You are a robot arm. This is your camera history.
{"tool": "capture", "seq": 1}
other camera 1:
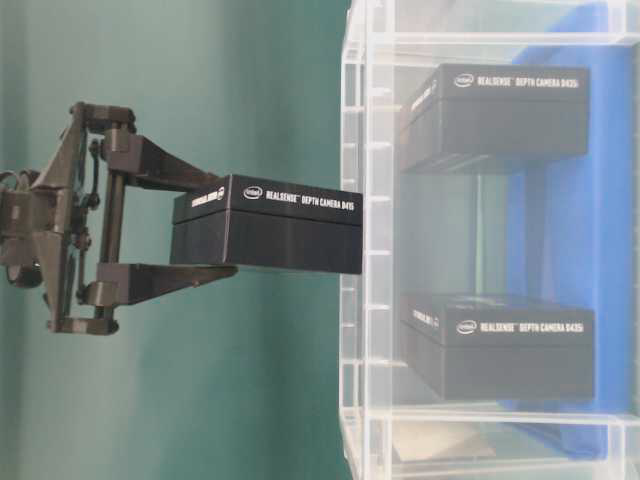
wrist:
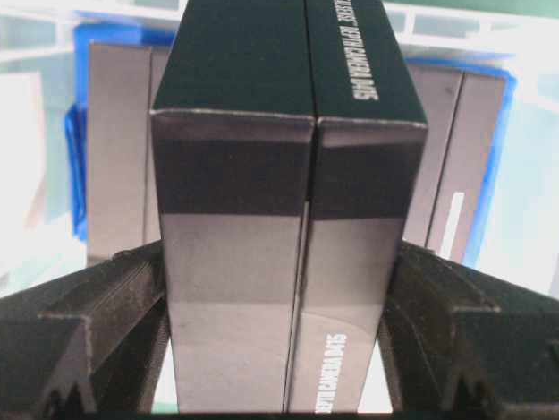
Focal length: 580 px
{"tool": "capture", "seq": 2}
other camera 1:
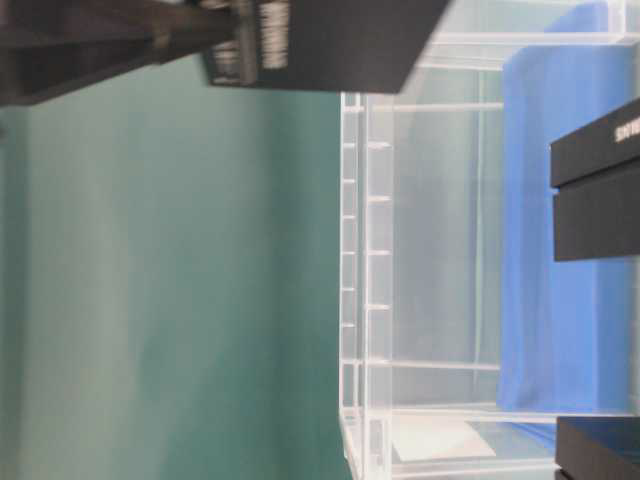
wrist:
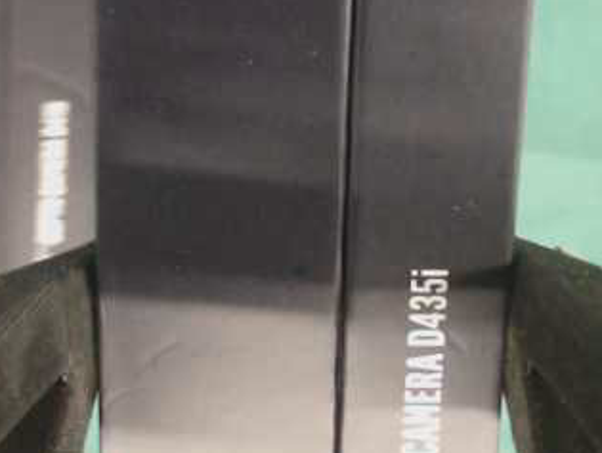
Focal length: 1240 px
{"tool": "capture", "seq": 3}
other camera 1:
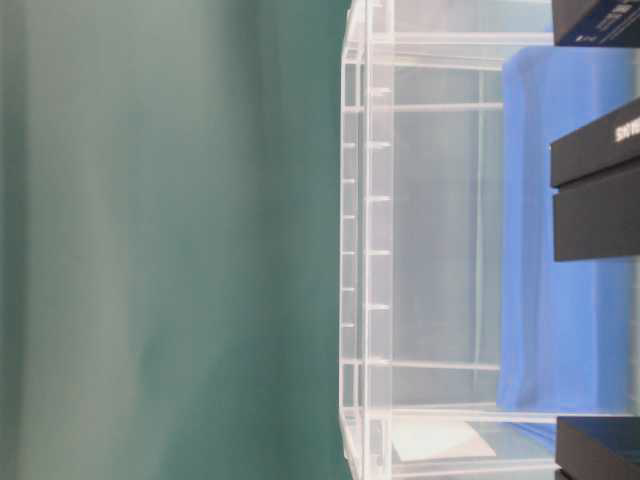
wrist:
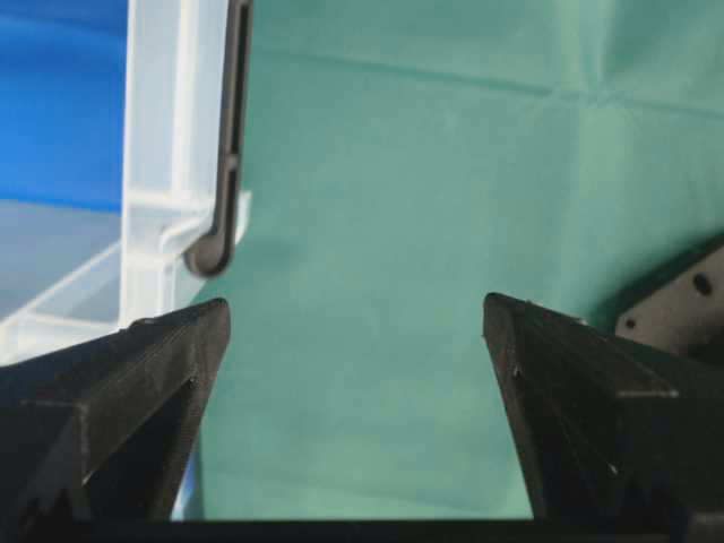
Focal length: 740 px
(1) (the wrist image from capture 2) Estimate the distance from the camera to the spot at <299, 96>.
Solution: 12.6 cm.
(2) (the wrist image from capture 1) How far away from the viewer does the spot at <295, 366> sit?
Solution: 14.4 cm.
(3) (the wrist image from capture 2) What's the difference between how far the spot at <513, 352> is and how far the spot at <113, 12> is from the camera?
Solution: 2.3 cm.
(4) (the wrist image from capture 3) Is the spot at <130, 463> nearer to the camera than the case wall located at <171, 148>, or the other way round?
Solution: The spot at <130, 463>.
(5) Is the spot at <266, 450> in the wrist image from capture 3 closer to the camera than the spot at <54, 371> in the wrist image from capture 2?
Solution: No.
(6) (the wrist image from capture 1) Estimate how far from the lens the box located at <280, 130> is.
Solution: 9.5 cm.
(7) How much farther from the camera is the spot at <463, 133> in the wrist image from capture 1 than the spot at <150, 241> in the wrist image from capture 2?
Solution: 15.2 cm.
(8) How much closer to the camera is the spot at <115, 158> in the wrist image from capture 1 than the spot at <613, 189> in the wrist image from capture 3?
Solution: 8.6 cm.
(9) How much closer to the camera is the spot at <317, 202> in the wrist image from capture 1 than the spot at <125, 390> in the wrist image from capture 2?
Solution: 3.1 cm.
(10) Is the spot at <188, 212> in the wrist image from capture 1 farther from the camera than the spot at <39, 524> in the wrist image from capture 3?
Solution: Yes.
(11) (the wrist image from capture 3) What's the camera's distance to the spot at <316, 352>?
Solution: 41.5 cm.
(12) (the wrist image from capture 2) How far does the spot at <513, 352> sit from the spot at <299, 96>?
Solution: 4.2 cm.
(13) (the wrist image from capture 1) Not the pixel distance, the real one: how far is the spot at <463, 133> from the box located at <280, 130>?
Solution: 21.0 cm.
